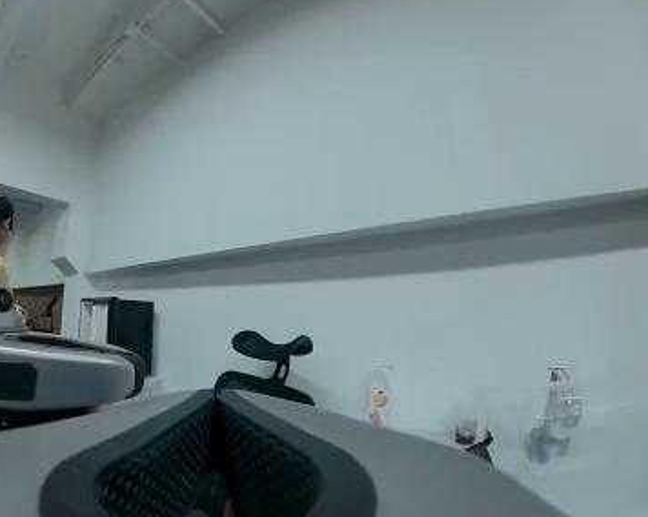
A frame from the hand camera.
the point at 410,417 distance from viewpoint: 99 cm
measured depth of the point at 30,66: 122 cm
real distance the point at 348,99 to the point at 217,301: 116 cm
